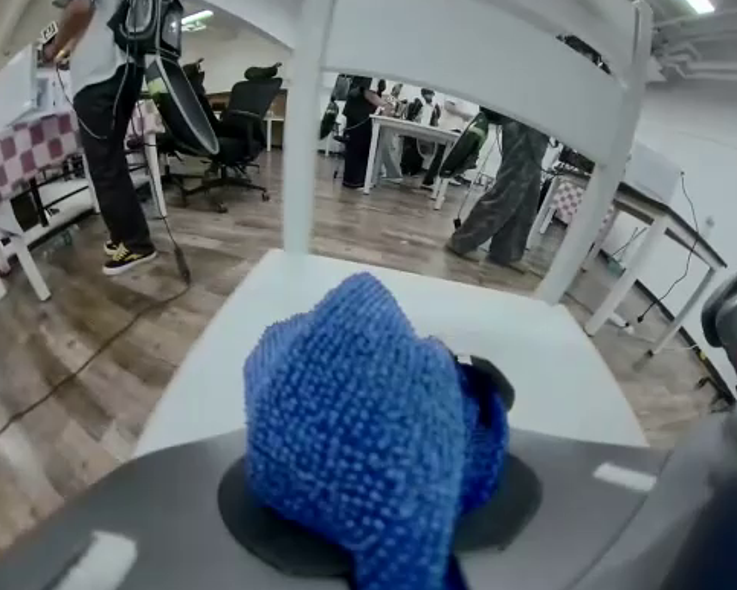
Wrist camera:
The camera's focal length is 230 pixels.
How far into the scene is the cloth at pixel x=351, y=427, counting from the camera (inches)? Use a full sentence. The cloth at pixel x=351, y=427 lies at roughly 2.4 in from the camera.
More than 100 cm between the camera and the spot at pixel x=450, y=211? Yes.
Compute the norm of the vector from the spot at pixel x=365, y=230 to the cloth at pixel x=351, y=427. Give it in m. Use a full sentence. From the spot at pixel x=365, y=230 to the cloth at pixel x=351, y=427 it is 1.485 m.
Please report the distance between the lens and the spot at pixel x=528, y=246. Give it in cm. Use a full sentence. Measured from the camera, the spot at pixel x=528, y=246 is 183.4 cm away.
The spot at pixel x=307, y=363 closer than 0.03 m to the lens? No.
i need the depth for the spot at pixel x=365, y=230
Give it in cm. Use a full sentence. The spot at pixel x=365, y=230 has a depth from the camera of 147.2 cm.
